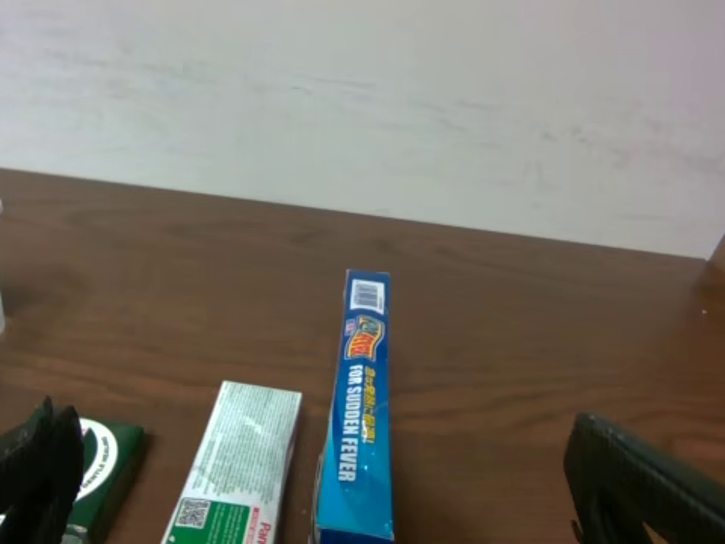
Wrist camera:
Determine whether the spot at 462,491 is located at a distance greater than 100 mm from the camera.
yes
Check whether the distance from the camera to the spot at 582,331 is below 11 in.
no
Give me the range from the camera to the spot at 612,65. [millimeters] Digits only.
561
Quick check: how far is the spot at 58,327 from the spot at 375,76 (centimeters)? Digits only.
40.6
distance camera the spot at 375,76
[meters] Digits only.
0.546
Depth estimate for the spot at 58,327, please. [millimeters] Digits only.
349
